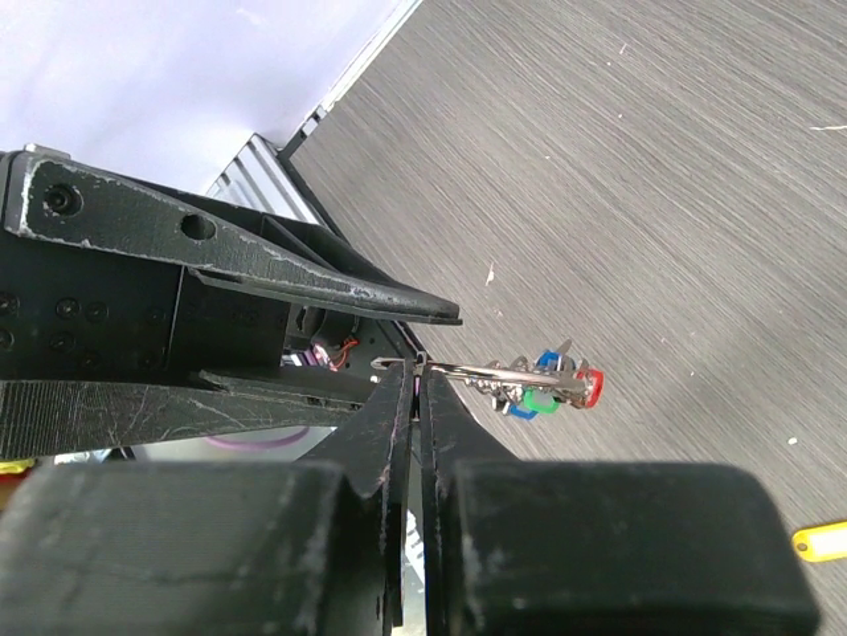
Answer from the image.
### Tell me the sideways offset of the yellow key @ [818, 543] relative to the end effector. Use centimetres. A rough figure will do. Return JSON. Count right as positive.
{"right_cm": 3}

